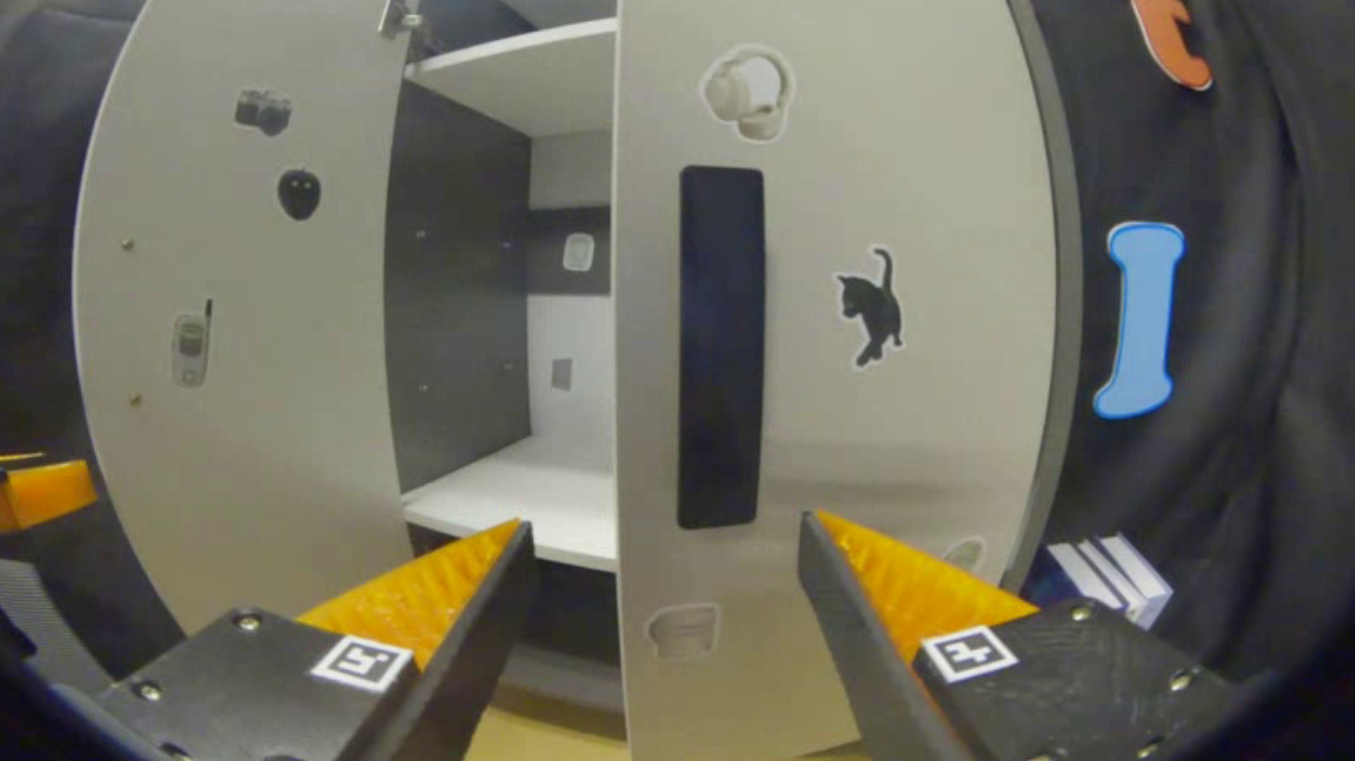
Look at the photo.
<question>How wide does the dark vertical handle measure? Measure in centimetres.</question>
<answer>Somewhere near 3.6 centimeters.</answer>
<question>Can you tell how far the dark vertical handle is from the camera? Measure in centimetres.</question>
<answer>The depth is 21.9 centimeters.</answer>
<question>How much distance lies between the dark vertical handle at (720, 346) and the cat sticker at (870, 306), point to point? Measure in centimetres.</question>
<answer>approx 7.3 centimeters</answer>
